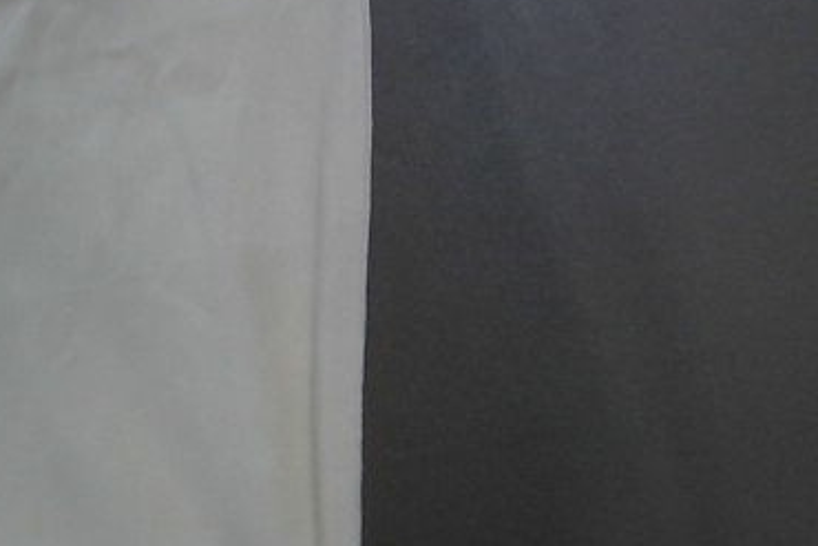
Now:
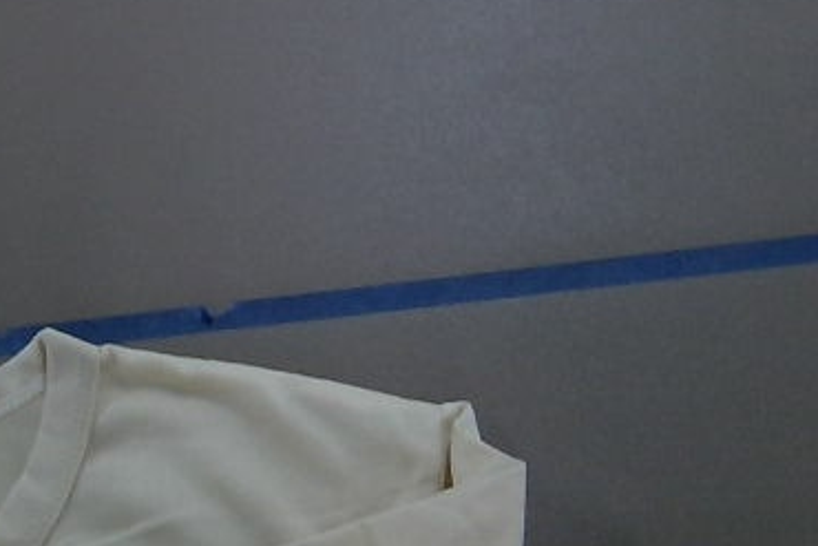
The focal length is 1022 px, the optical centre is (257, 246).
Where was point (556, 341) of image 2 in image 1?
out of view
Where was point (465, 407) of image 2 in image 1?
out of view
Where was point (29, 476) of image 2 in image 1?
out of view
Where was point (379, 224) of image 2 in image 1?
out of view
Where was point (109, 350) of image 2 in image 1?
out of view
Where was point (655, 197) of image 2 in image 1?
out of view
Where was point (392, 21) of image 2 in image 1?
out of view
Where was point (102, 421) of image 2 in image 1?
out of view
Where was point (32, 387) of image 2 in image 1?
out of view
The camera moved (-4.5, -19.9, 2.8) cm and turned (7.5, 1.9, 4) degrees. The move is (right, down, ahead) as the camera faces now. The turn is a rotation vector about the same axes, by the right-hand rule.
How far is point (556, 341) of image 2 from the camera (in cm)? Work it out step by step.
Same point in image 1: out of view, so can't triangulate
Depth ~ 33.5 cm
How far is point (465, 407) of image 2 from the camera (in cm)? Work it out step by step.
Same point in image 1: out of view, so can't triangulate
Depth ~ 32.4 cm
